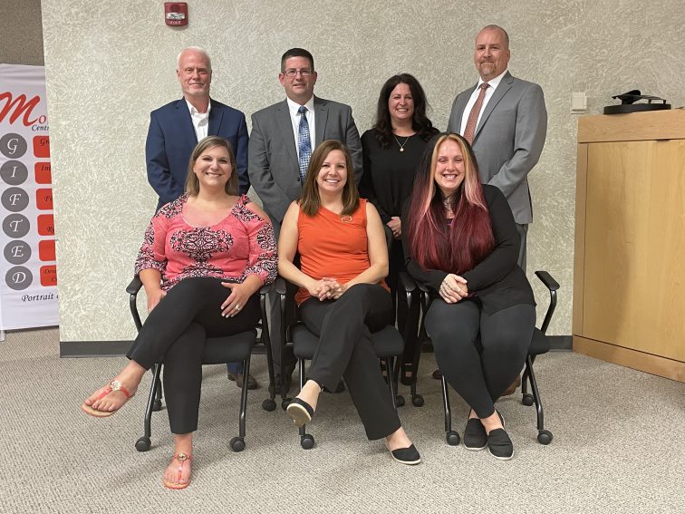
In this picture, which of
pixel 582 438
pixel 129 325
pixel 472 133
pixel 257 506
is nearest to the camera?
pixel 257 506

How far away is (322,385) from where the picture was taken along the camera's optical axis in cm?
262

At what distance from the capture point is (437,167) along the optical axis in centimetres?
302

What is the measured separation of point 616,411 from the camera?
128 inches

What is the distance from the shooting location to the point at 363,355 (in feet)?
8.93

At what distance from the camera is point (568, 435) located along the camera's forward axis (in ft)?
9.69

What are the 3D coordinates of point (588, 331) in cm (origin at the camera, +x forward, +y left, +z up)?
(423, -154, -47)

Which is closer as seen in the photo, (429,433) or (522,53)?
(429,433)

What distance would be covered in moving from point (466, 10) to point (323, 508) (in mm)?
3080

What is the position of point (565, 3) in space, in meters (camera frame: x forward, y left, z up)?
(4.12, -1.36, 1.55)

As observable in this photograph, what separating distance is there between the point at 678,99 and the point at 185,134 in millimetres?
3004

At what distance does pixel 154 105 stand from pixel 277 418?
208 centimetres

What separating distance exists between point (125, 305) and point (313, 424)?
1764 mm

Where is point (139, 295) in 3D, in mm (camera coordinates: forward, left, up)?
(4277, 1284, -241)

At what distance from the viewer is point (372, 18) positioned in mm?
4101

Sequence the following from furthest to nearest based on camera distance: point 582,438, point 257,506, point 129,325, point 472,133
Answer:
point 129,325 → point 472,133 → point 582,438 → point 257,506

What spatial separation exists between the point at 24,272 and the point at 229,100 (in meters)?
2.07

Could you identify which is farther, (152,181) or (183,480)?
(152,181)

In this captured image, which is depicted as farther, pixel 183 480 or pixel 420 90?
pixel 420 90

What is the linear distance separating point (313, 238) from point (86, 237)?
178cm

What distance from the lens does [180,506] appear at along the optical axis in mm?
2360

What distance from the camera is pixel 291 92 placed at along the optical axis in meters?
3.58

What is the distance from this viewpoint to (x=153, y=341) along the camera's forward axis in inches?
102
